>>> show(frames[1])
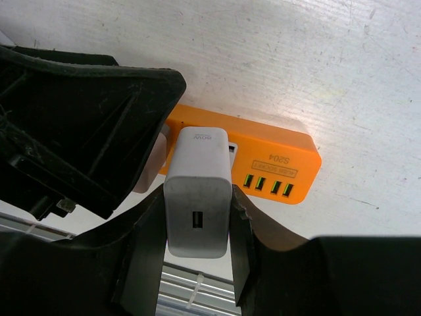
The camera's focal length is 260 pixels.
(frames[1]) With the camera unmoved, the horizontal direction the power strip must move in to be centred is left.
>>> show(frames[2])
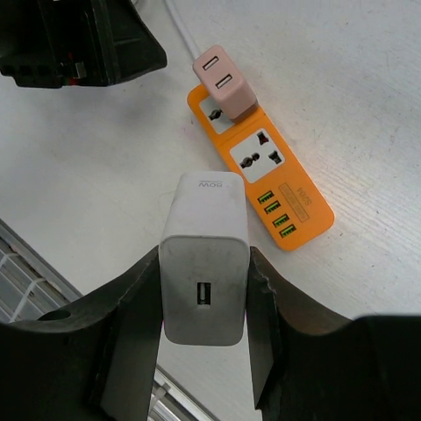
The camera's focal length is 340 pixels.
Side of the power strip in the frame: right.
